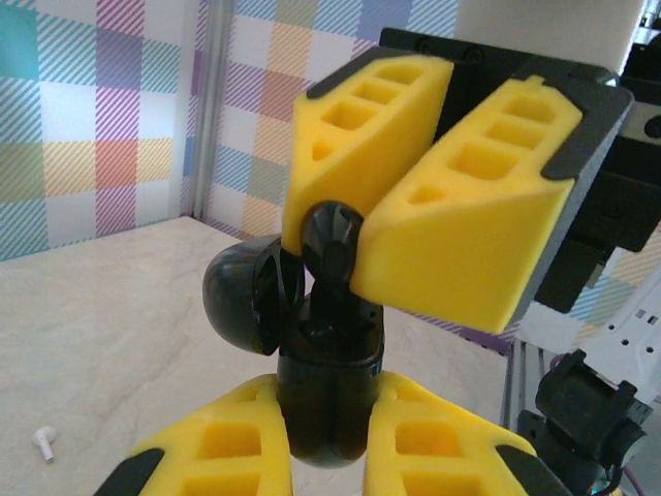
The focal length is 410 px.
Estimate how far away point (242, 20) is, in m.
0.810
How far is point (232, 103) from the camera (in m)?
0.869
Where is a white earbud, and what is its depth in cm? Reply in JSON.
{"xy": [43, 443], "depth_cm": 34.5}
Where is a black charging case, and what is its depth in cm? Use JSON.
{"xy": [327, 367], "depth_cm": 6.9}
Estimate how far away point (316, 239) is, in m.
0.069
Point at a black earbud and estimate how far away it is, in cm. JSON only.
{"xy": [333, 236], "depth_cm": 6.7}
